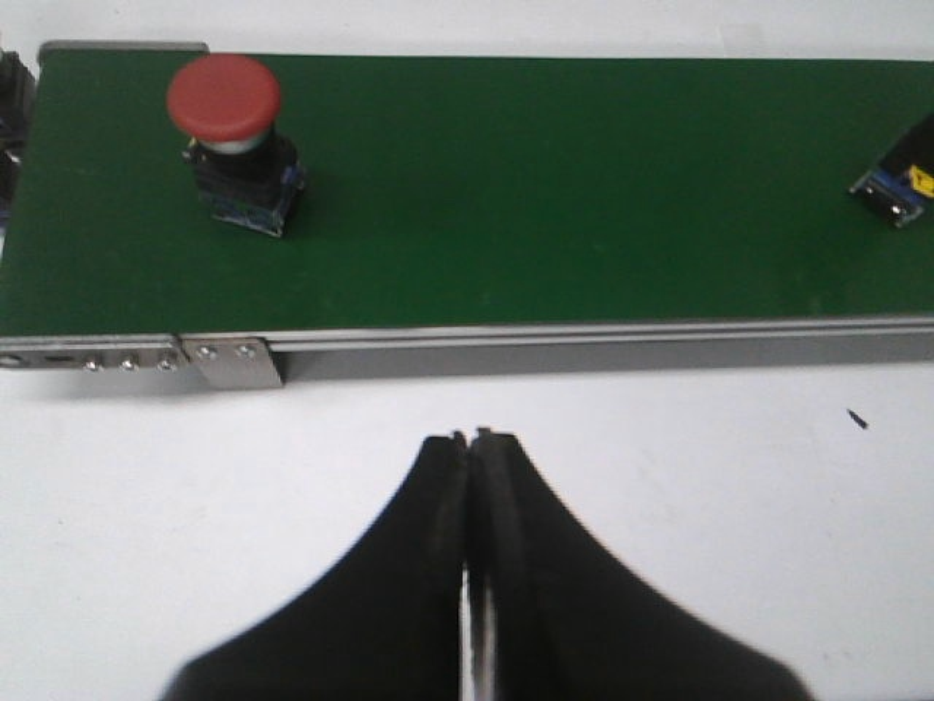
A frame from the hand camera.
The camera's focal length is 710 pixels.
Determine the physical width of the red button.
Answer:
3.8 centimetres
How far off is the red button from whoever took this picture?
Answer:
25.5 centimetres
